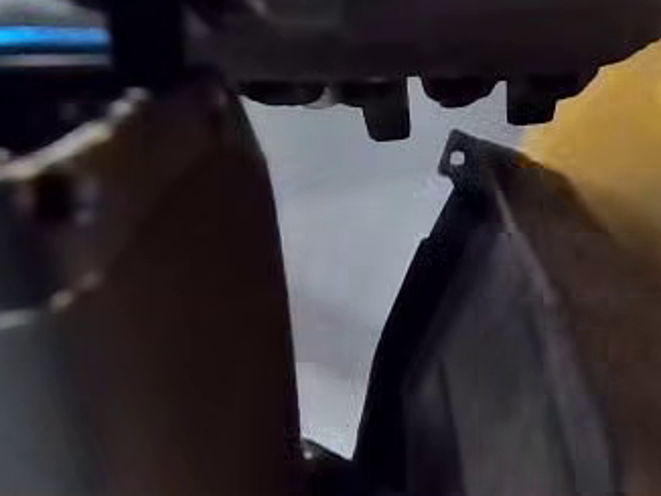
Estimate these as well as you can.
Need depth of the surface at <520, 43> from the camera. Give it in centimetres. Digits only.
6.5

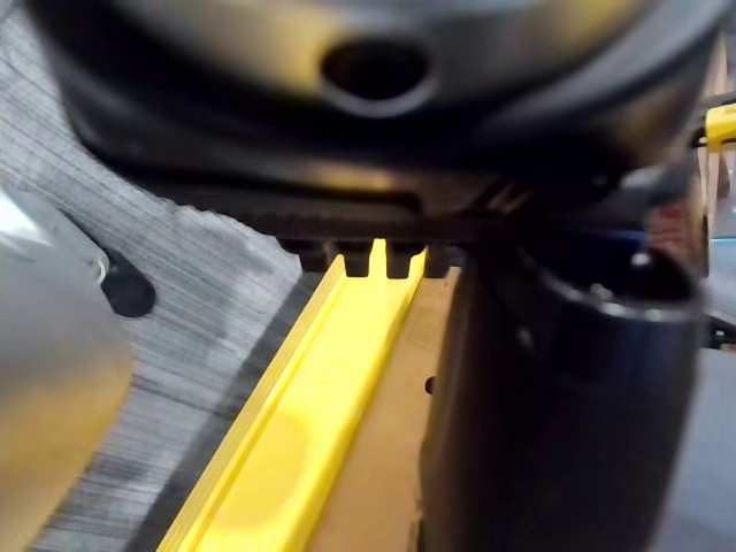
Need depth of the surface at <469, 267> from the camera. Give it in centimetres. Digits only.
6.8

